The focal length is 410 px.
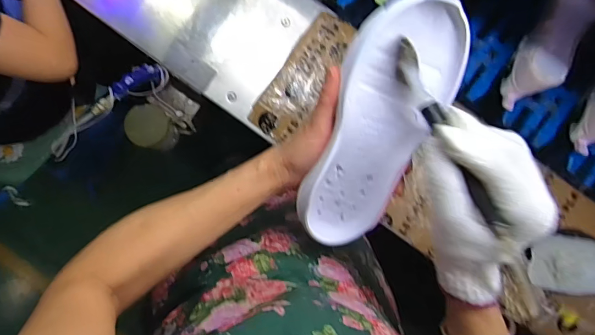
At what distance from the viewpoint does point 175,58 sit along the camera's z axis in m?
0.674

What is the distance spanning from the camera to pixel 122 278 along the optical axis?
0.355m

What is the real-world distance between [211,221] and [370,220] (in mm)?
155

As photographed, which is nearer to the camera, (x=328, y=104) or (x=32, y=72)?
(x=328, y=104)

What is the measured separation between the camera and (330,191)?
15.96 inches

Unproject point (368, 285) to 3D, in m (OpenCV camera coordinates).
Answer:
(0.078, 0.132, 0.474)

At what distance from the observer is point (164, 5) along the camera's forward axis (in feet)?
2.235

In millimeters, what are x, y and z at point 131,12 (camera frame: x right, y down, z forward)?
(-288, -268, 678)

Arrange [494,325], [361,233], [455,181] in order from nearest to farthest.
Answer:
1. [455,181]
2. [494,325]
3. [361,233]

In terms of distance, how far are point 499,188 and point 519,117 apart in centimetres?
50.2

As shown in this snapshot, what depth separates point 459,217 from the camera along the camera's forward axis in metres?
0.313

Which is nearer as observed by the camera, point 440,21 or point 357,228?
point 440,21

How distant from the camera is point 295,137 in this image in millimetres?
388

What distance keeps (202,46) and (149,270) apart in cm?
43.3

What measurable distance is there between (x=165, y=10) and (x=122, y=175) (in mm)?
762

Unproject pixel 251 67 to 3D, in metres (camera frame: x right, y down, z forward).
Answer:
(-0.079, -0.167, 0.678)

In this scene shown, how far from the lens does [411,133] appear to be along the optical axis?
1.219 feet

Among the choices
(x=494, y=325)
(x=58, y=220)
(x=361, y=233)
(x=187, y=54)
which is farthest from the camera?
(x=58, y=220)

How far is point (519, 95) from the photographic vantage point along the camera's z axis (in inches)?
26.29

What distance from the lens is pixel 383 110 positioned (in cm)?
36.5

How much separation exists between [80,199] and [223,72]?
861mm

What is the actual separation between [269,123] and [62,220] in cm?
94.6

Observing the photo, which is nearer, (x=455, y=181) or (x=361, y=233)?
(x=455, y=181)
